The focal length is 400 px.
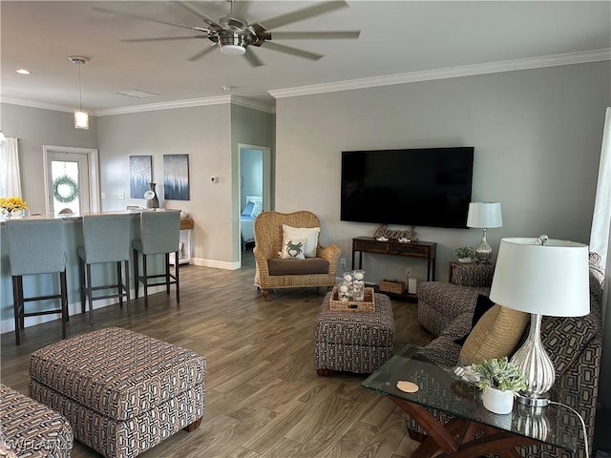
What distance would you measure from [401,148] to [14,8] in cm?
408

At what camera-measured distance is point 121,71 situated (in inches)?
193

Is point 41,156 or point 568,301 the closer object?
point 568,301

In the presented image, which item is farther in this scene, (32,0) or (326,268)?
(326,268)

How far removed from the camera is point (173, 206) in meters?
7.27

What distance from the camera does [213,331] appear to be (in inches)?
157

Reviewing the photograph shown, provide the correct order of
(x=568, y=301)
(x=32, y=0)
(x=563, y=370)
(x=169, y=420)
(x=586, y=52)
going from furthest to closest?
1. (x=586, y=52)
2. (x=32, y=0)
3. (x=169, y=420)
4. (x=563, y=370)
5. (x=568, y=301)

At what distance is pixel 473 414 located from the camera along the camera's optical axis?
1.63 m

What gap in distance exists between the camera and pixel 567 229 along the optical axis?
4336 mm

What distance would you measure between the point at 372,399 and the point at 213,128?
5.19 metres

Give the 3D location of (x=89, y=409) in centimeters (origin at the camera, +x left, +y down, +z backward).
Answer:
(111, 93, -207)

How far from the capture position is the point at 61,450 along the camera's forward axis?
66.7 inches

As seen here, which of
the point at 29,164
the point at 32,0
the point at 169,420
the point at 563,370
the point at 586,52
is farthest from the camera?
the point at 29,164

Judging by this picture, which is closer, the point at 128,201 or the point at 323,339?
the point at 323,339

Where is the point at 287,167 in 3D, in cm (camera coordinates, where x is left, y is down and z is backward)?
(27, -93, -607)

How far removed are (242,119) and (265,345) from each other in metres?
4.28

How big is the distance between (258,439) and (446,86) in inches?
170

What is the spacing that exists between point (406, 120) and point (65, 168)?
20.8ft

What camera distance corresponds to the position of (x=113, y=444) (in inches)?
78.0

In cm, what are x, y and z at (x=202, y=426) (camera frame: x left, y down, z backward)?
(62, 120, -245)

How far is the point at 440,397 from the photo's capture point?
1758 mm

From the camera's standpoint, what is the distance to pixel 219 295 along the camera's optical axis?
17.3 ft

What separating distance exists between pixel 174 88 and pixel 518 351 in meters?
5.62
